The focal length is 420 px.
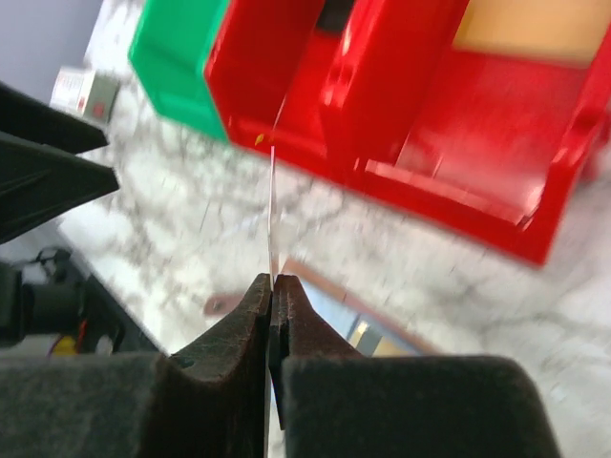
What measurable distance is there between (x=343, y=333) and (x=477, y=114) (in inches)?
6.38

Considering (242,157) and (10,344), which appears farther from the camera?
(10,344)

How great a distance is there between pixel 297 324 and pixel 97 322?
45.2 centimetres

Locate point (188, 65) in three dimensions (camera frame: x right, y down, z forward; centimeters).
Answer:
(-11.1, -15.5, 38.9)

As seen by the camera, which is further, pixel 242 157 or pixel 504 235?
pixel 242 157

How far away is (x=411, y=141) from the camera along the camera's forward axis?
27.6 centimetres

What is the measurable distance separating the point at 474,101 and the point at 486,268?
0.102m

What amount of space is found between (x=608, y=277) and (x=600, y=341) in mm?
32

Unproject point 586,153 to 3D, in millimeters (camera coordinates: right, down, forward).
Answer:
(107, -29, 159)

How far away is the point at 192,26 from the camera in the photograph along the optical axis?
1.245ft

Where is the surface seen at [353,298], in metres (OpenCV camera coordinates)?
(0.033, 0.048, 0.287)

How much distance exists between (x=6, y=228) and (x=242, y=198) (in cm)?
18.4

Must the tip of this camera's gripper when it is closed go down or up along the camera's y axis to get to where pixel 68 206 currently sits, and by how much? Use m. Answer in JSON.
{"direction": "up", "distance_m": 0.032}

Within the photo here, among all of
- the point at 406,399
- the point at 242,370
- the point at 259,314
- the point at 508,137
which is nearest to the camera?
the point at 406,399

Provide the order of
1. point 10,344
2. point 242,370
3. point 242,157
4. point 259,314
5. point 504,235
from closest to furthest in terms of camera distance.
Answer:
point 242,370 → point 259,314 → point 504,235 → point 242,157 → point 10,344

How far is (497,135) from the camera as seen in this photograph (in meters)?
0.245

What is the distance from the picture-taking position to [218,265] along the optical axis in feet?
1.221

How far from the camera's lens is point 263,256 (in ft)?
1.118

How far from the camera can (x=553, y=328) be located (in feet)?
0.708

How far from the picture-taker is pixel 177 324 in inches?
15.51

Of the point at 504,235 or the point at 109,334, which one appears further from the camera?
the point at 109,334

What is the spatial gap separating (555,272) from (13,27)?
2.350ft

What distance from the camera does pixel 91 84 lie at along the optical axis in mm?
503

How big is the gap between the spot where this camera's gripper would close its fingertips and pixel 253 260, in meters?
0.202

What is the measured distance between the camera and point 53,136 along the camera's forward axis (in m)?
0.281

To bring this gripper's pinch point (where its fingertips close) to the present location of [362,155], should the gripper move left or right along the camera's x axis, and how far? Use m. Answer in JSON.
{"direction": "right", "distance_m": 0.044}

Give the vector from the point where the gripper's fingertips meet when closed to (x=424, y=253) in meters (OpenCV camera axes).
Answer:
(0.085, -0.004, 0.113)
